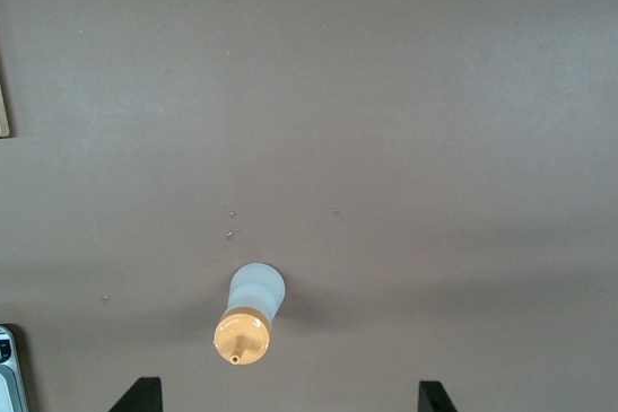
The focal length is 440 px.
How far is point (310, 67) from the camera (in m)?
0.524
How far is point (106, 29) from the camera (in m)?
0.514
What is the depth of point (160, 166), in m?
0.544
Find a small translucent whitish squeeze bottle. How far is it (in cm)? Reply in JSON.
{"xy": [243, 333], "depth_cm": 41.3}
